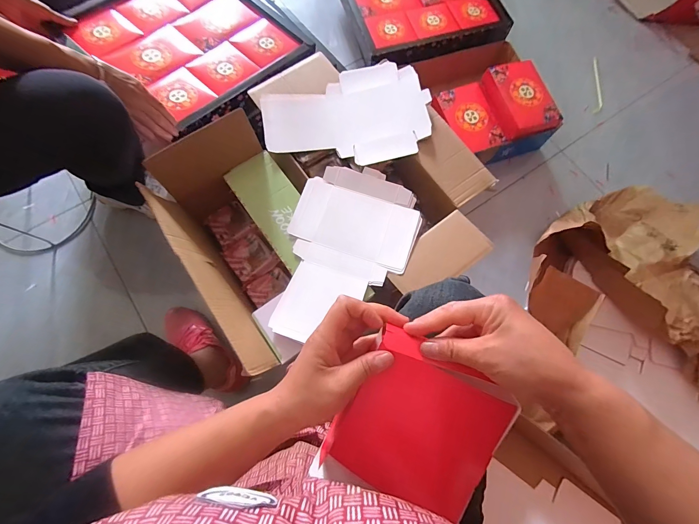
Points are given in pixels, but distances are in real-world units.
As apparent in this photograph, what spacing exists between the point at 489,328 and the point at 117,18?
1082 mm

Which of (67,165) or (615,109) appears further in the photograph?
(615,109)

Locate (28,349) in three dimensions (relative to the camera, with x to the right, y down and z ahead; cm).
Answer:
(-79.2, 21.7, 78.3)

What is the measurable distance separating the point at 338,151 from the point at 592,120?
84.2 cm

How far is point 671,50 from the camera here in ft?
3.53

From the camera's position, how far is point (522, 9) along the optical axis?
3.767ft

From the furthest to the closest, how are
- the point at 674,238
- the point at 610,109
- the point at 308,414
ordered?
1. the point at 610,109
2. the point at 674,238
3. the point at 308,414

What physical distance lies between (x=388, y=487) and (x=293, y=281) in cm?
36.5

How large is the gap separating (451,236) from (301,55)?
581 mm

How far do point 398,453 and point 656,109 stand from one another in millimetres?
1347

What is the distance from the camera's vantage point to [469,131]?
2.747ft

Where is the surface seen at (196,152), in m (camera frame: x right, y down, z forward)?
(-0.298, -0.214, 0.617)

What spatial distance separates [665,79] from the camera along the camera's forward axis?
104.2 cm

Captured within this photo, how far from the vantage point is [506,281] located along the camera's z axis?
0.83m

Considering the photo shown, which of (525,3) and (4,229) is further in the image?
(525,3)

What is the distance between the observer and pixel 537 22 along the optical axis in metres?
1.13

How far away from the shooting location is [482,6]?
3.115ft

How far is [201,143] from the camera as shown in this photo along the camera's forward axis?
612 mm

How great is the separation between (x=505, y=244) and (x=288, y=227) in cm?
59.1

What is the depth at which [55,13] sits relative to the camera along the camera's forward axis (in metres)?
0.74

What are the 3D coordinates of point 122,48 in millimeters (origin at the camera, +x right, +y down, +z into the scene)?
(-533, -502, 745)

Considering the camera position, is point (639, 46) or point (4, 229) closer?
point (4, 229)

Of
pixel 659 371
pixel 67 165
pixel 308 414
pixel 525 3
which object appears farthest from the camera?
pixel 525 3
